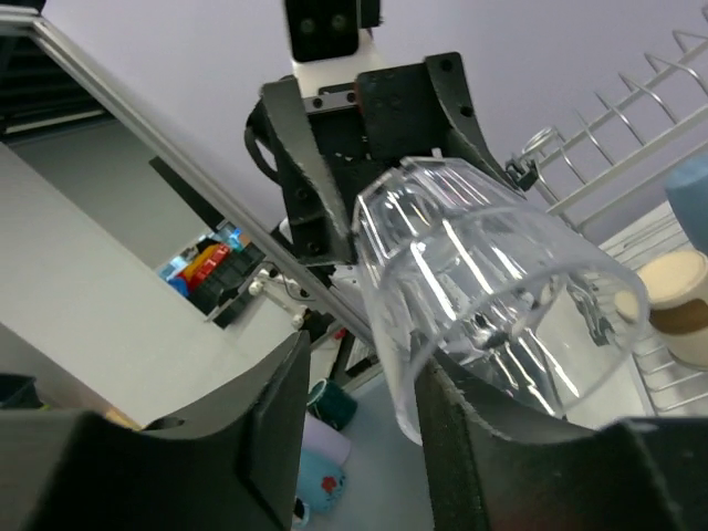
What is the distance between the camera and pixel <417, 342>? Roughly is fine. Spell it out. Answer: twelve centimetres
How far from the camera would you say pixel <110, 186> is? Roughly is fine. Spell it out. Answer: three hundred thirteen centimetres
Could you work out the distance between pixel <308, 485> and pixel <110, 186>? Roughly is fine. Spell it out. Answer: three hundred twelve centimetres
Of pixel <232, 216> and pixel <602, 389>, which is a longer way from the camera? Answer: pixel <232, 216>
